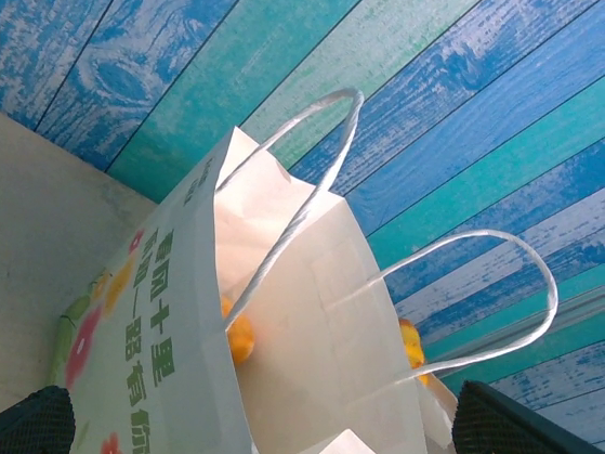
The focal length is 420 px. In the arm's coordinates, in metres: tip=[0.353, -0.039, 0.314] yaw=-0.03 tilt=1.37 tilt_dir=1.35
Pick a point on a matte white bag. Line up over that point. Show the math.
Matte white bag: at (172, 411)
Going straight down, the gripper lands: below the image
Gap right in the image ≈ 0.026 m
Gap up in the image ≈ 0.041 m
Image right, in the arm's axes = (cos(yaw), sin(yaw)) = (cos(-0.03), sin(-0.03)) = (1.000, -0.030)
Image up, in the arm's axes = (-sin(yaw), cos(yaw)) = (0.030, 1.000)
Move = gap right × image right + gap up × image up = 0.026 × (1.000, -0.030) + 0.041 × (0.030, 1.000) = (0.027, 0.040) m
New position = tip + move = (0.353, -0.039) + (0.027, 0.040) = (0.380, 0.001) m
Length of the move = √(0.027² + 0.040²) = 0.048 m
Lined up before the move (within 0.02 m)? 0.048 ≥ 0.02, so no
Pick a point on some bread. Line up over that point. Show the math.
Bread: at (240, 337)
Going straight down, the gripper lands: below the image
Gap right in the image ≈ 0.113 m
Gap up in the image ≈ 0.158 m
Image right, in the arm's axes = (cos(yaw), sin(yaw)) = (cos(-0.03), sin(-0.03)) = (1.000, -0.030)
Image up, in the arm's axes = (-sin(yaw), cos(yaw)) = (0.030, 1.000)
Move = gap right × image right + gap up × image up = 0.113 × (1.000, -0.030) + 0.158 × (0.030, 1.000) = (0.118, 0.155) m
New position = tip + move = (0.353, -0.039) + (0.118, 0.155) = (0.471, 0.116) m
Length of the move = √(0.118² + 0.155²) = 0.195 m
Lined up before the move (within 0.02 m)? 0.195 ≥ 0.02, so no
